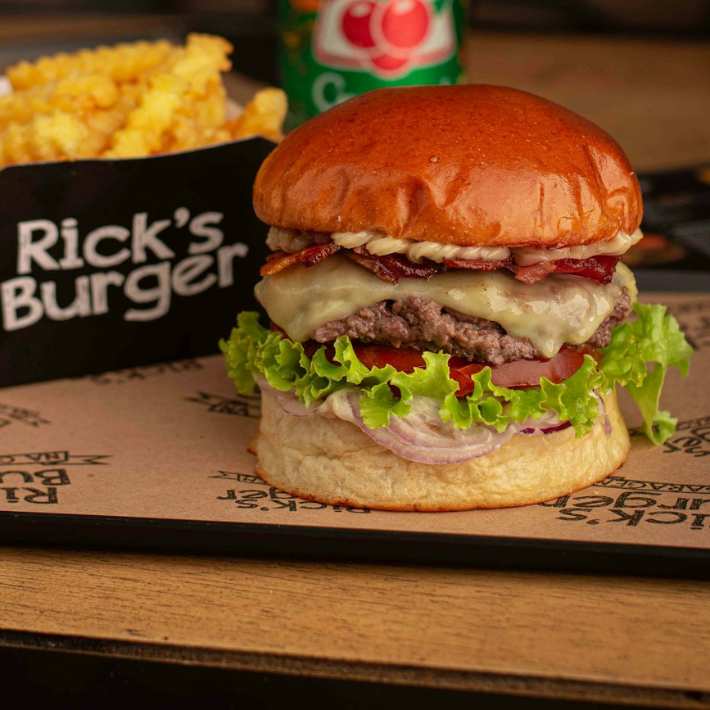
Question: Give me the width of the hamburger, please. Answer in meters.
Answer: 0.122

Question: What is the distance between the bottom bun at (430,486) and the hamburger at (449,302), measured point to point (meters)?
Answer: 0.052

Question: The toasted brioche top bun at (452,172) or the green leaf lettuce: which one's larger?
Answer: green leaf lettuce

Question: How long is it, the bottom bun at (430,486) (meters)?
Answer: 0.102

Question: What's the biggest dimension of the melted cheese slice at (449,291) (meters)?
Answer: 0.107

